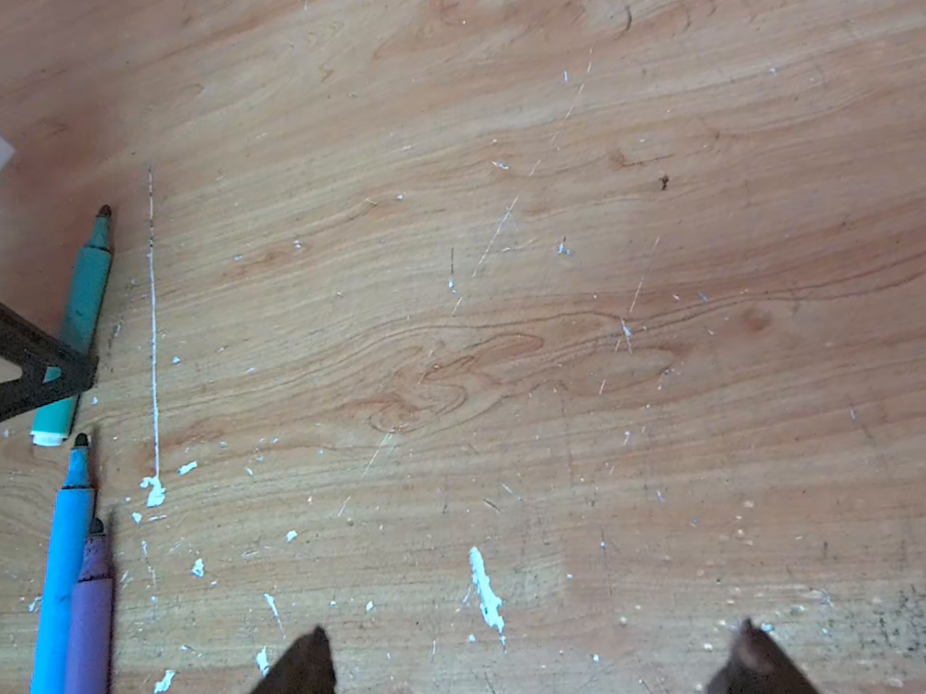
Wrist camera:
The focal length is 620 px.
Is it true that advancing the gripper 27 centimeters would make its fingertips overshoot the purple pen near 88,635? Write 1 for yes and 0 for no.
1
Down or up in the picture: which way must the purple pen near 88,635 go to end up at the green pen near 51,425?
up
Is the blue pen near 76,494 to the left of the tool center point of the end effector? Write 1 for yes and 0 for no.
1
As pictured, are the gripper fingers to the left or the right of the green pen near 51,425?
right
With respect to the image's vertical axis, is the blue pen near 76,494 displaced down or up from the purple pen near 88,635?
up
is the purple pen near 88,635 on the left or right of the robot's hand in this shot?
left
